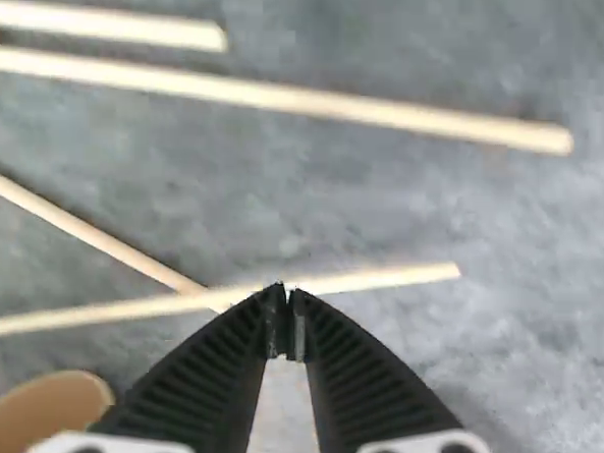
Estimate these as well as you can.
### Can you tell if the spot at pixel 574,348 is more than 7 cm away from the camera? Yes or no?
yes

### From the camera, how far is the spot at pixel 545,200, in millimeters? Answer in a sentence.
The camera is separated from the spot at pixel 545,200 by 134 mm.

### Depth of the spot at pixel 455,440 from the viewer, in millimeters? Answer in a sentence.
The distance between the lens and the spot at pixel 455,440 is 76 mm.

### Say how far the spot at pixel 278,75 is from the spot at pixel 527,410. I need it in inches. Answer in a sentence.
Measured in 3D, the distance from the spot at pixel 278,75 to the spot at pixel 527,410 is 6.1 in.

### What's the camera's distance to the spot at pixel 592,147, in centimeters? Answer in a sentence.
The z-distance from the camera to the spot at pixel 592,147 is 12.5 cm.

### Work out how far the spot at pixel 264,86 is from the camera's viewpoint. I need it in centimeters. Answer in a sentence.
The estimated depth of the spot at pixel 264,86 from the camera is 12.8 cm.

